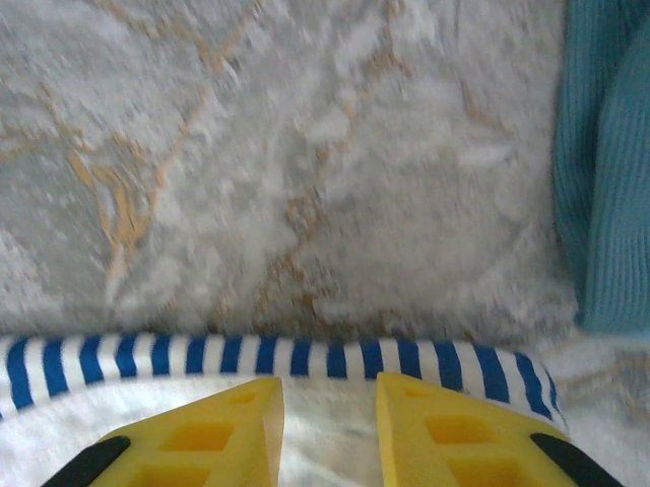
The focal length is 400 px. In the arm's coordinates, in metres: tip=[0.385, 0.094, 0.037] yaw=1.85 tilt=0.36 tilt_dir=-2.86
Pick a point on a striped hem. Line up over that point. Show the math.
Striped hem: at (204, 355)
Going straight down, the gripper lands at: (330, 382)
Gap right in the image ≈ -0.033 m
Gap up in the image ≈ 0.006 m
Image right, in the arm's axes = (cos(yaw), sin(yaw)) = (cos(1.85), sin(1.85)) = (-0.276, 0.961)
Image up, in the arm's axes = (-sin(yaw), cos(yaw)) = (-0.961, -0.276)
Move = gap right × image right + gap up × image up = -0.033 × (-0.276, 0.961) + 0.006 × (-0.961, -0.276) = (0.003, -0.033) m
New position = tip + move = (0.385, 0.094) + (0.003, -0.033) = (0.388, 0.061) m
Distance to move = √(0.003² + (-0.033)²) = 0.033 m
Already lined up (within 0.02 m)? 0.033 ≥ 0.02, so no
